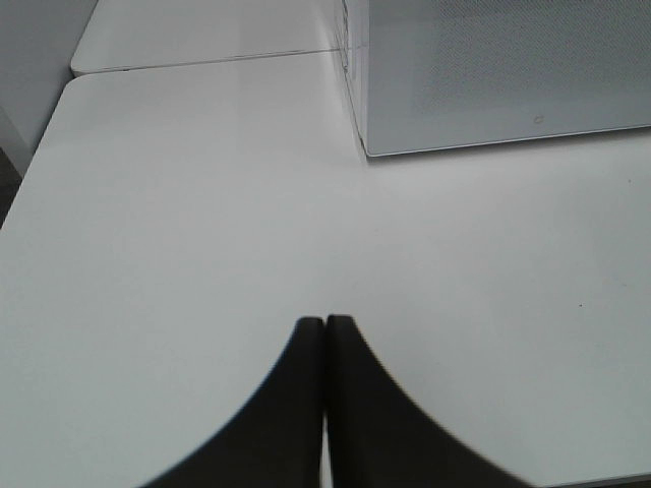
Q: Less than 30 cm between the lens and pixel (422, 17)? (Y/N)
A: N
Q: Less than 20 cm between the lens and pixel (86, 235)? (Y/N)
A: N
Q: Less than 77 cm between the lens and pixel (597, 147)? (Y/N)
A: Y
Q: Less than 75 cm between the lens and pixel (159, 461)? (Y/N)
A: Y
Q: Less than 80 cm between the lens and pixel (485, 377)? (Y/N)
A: Y
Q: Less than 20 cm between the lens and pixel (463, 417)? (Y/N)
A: N
